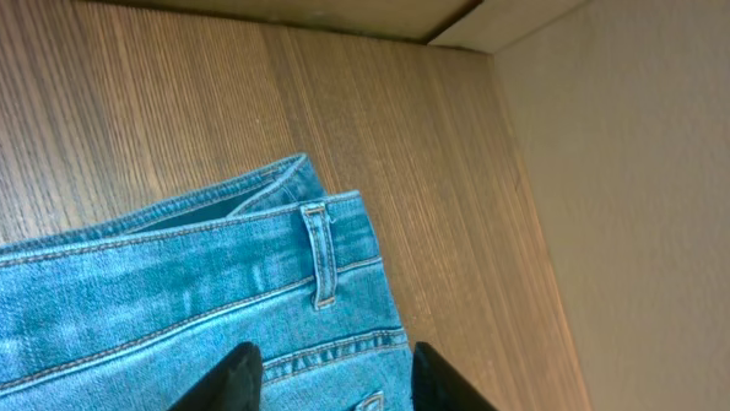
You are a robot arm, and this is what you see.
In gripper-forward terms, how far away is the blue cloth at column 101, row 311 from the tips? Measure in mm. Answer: 61 millimeters
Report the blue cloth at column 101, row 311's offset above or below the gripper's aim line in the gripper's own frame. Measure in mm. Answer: 34 millimeters down
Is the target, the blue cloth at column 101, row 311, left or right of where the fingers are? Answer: left
